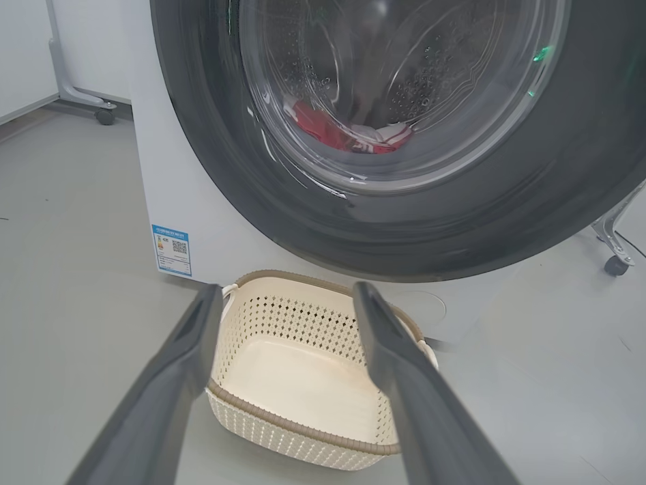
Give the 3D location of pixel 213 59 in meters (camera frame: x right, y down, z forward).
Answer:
(-0.119, -0.201, 0.361)

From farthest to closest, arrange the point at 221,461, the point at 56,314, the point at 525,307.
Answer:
the point at 525,307 > the point at 56,314 > the point at 221,461

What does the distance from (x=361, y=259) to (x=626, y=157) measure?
0.781ft

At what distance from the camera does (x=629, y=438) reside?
600mm

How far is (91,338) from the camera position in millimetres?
487

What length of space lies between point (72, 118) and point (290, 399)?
45.34 inches

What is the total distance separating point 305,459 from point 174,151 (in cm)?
43.5

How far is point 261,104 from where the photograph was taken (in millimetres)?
401

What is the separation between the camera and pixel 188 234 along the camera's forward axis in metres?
0.524

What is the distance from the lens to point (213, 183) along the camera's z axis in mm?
464

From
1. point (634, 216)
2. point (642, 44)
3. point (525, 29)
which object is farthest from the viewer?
point (634, 216)

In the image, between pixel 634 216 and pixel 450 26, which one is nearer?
pixel 450 26

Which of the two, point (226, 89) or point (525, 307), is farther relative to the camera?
point (525, 307)

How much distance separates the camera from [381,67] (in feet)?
1.385

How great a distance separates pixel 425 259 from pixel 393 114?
0.659 ft

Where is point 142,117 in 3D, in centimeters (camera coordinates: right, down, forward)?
(-23.5, -16.4, 41.7)

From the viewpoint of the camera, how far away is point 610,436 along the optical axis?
23.41 inches

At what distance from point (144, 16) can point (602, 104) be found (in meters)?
0.466

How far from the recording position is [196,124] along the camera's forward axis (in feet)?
1.268

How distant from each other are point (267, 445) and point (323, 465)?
0.075 m

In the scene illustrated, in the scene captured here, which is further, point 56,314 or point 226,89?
point 56,314

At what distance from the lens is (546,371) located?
26.58 inches

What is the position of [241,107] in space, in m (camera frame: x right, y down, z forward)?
(-0.095, -0.158, 0.390)
